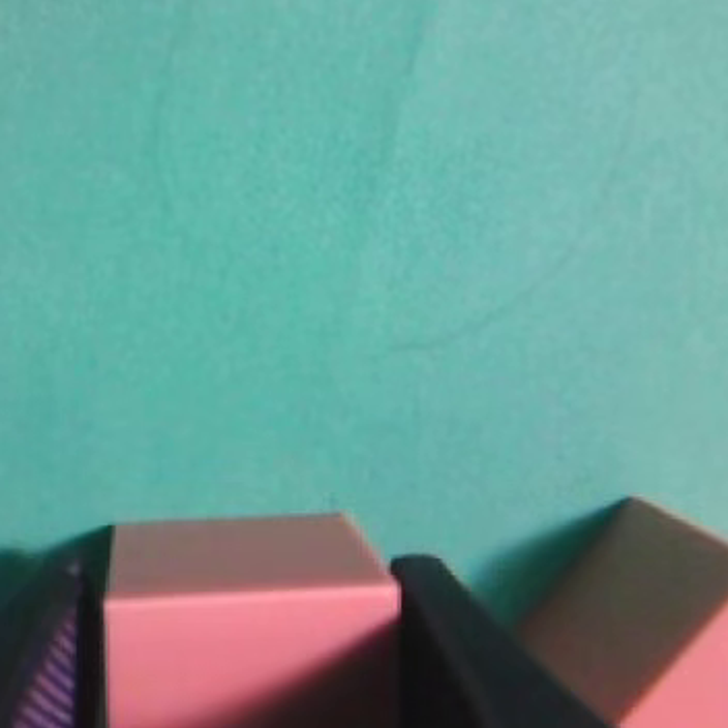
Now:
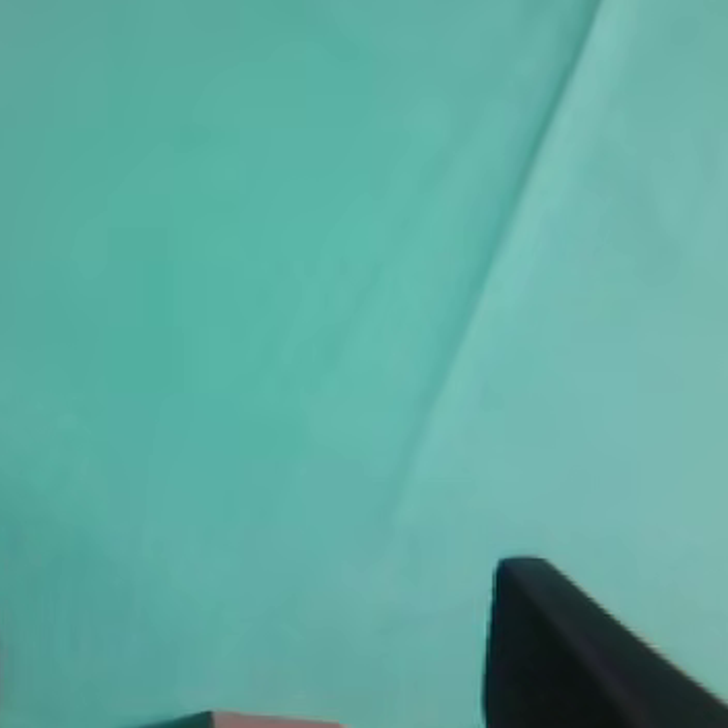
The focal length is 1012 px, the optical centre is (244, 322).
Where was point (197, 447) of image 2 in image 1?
[21, 50]
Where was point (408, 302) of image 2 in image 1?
out of view
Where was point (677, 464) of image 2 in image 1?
out of view
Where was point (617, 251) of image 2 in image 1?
out of view
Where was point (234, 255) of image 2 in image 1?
out of view
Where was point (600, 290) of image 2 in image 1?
out of view
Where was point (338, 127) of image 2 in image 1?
out of view
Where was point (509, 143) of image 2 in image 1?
out of view
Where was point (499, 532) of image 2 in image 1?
[625, 134]
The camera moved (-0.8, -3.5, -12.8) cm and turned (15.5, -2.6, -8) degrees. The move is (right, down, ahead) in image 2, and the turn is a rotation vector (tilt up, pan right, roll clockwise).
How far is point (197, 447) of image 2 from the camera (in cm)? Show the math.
Match in image 1: (21, 50)
Lens distortion: small
Without the rotation = (21, 50) rotated by (-15.5, 2.6, 8) degrees = (96, 307)
Disparity in y = 307 - 447 = -140 px
Pixels from centre = 307 - 322 = -15 px
Depth = (focal length × move down - pixels from centre × move ahead) / disparity = (1012 × (-3.5) - (-15) × (-12.8)) / (-140) = (-3542 - 192) / (-140) = -3734 / (-140) = 26.7 cm
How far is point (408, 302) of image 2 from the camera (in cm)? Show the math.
Match in image 1: out of view, so can't triangulate
Depth by eye ≈ 27.5 cm
